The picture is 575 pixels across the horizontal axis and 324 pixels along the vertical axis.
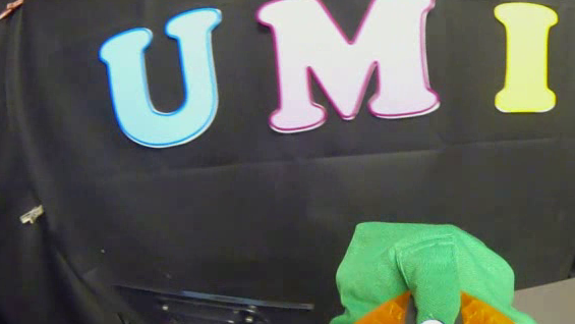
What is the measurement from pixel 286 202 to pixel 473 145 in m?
0.462

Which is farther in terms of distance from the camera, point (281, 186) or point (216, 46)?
point (281, 186)

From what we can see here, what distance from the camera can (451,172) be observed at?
2.306 ft

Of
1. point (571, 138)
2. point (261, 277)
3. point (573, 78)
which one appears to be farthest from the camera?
point (261, 277)

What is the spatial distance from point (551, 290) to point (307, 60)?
622mm

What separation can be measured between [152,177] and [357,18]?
63.1cm

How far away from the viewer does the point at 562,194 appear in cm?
66.9

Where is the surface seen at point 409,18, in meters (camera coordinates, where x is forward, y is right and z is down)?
(0.590, 0.223, -0.338)

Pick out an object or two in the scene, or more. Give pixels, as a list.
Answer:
- green garment (423, 263)

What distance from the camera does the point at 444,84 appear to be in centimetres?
63.0

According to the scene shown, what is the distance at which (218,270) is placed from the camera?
881mm

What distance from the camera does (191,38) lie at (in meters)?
0.664

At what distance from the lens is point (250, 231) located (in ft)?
2.692

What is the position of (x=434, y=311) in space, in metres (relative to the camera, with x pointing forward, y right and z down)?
(0.105, 0.049, 0.066)

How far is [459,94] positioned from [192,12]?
0.629m

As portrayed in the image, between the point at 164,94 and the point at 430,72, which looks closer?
the point at 430,72

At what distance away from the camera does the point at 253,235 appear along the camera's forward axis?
82.4cm

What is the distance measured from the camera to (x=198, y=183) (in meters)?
0.787
